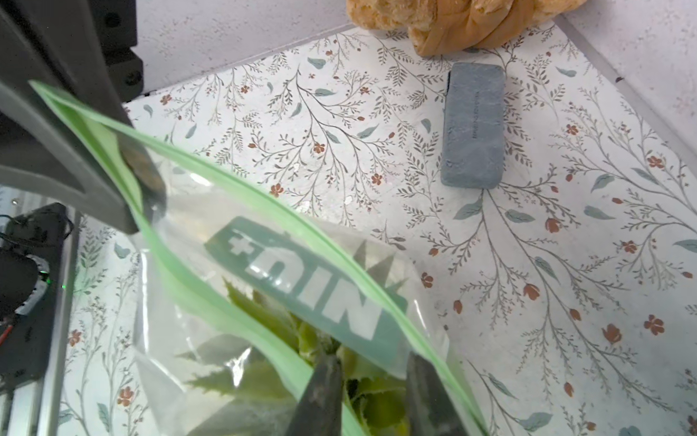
* **camera proximity the surface at (534,244) vs the surface at (247,156):** The surface at (534,244)
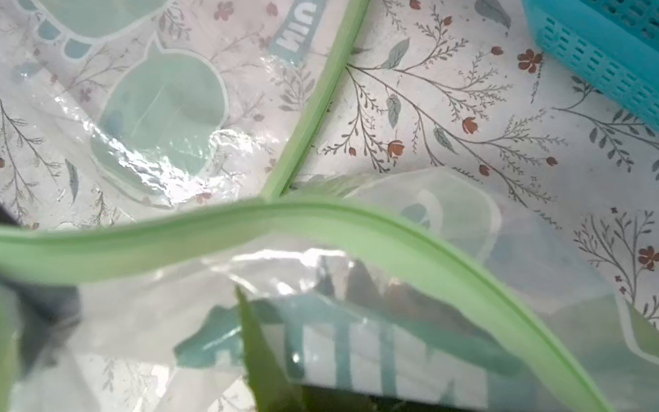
* **camera proximity the surface at (23,234) vs the surface at (629,264):** The surface at (23,234)
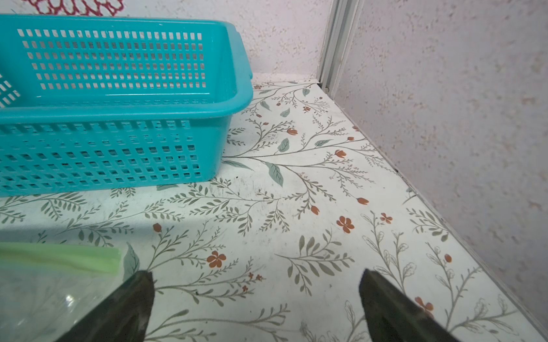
* **camera proximity the surface at (154,220) vs the surface at (387,56):** The surface at (154,220)
